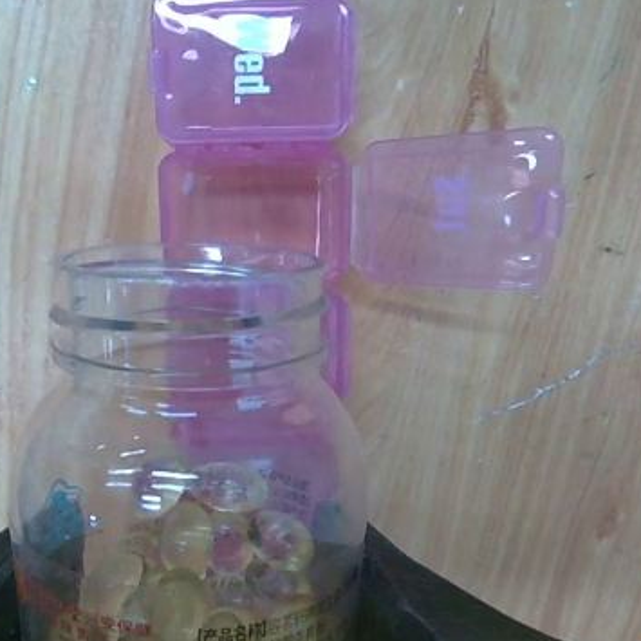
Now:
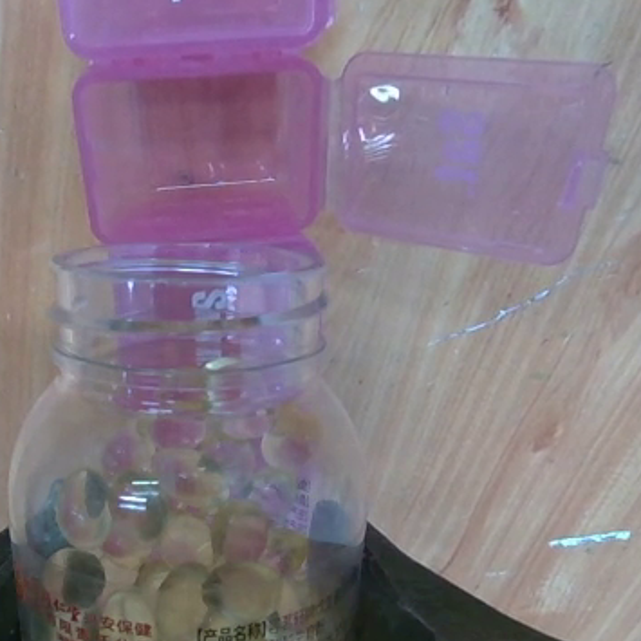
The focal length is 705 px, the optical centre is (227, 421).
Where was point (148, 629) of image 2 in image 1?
moved
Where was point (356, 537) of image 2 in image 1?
on the gripper
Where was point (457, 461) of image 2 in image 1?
[519, 546]
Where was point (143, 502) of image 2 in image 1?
moved
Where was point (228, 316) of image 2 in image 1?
moved
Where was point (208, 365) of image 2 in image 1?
moved
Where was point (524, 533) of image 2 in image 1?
[606, 636]
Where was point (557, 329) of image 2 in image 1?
[596, 407]
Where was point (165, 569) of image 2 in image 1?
moved
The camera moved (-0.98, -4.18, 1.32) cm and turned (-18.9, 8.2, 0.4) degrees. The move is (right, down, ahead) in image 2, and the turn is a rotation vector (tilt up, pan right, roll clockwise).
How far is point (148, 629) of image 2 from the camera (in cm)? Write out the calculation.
In image 1: it moved, so can't triangulate
Estimated depth ≈ 8.3 cm
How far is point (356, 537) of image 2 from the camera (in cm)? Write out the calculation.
In image 1: it moves with the camera, so can't triangulate
Estimated depth ≈ 10.1 cm
